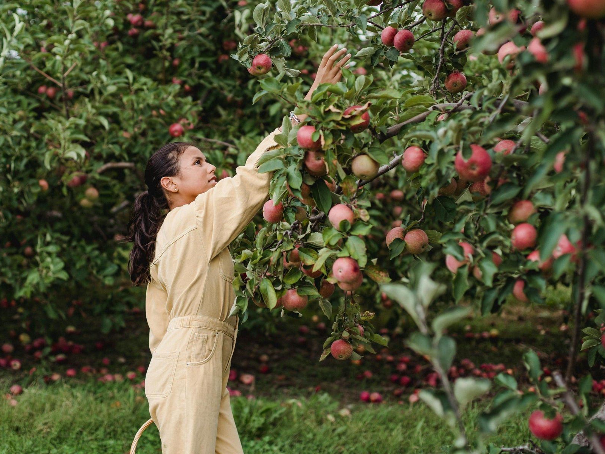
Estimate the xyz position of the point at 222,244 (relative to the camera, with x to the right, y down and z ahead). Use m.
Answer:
(-0.25, 0.06, 1.79)

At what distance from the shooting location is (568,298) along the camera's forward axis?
245 inches

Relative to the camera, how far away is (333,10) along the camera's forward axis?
5.92ft

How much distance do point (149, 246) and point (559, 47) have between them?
1524 mm

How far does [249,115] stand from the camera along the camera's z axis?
3.84m

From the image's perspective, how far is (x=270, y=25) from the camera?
1786mm

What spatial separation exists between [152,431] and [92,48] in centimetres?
216

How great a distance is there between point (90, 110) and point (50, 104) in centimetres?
51

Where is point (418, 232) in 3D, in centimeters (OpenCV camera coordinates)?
(33, 2, 157)

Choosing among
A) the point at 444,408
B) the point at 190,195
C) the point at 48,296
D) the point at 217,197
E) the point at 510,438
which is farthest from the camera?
the point at 48,296

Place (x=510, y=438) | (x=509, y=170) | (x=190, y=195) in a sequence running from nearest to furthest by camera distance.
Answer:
(x=509, y=170)
(x=190, y=195)
(x=510, y=438)

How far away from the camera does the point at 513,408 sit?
985 millimetres

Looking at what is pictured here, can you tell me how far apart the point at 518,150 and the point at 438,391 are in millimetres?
581

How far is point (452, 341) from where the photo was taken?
37.7 inches

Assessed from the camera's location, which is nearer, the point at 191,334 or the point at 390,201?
the point at 191,334

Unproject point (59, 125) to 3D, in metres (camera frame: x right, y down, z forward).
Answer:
(-1.30, -0.54, 3.01)

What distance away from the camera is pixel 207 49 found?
13.0 ft

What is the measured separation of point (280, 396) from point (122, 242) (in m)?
1.89

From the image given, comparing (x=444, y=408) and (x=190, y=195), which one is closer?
(x=444, y=408)

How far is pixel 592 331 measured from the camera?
1.73 metres

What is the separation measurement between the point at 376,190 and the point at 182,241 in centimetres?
204

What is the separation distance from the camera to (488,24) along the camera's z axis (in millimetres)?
1783
